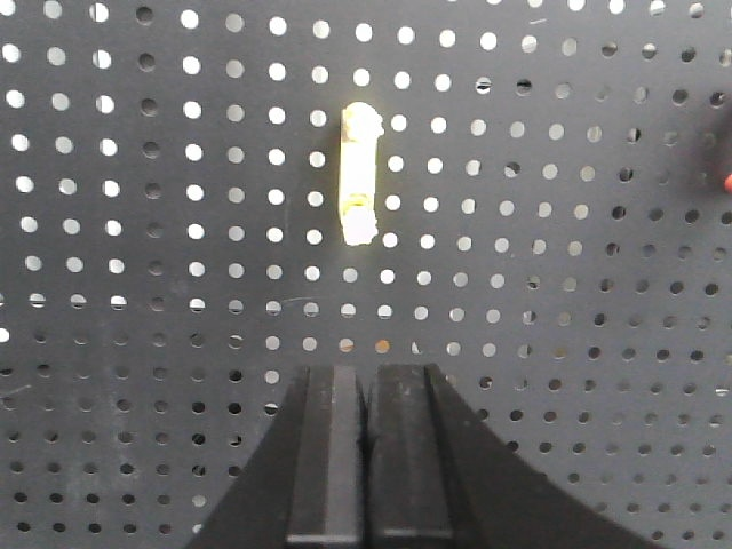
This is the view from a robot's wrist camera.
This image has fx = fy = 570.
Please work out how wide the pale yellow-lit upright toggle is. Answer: 1.3 cm
